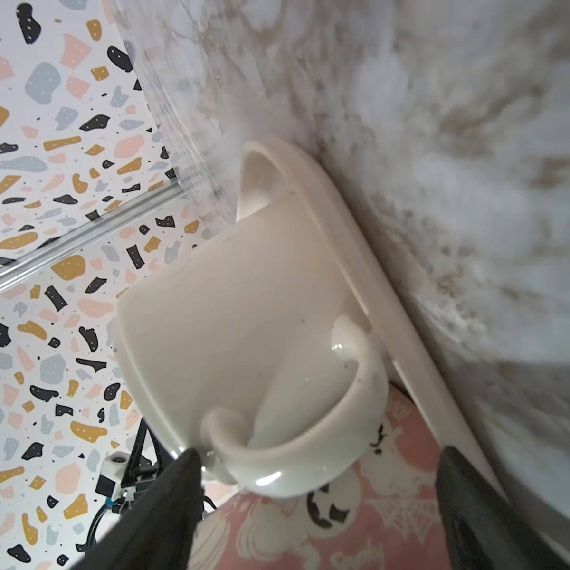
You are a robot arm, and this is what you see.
depth of the white mug at [242, 341]
Tell me briefly.
The depth is 97 mm.

The white mug at [242, 341] right of the gripper? (yes/no)
no

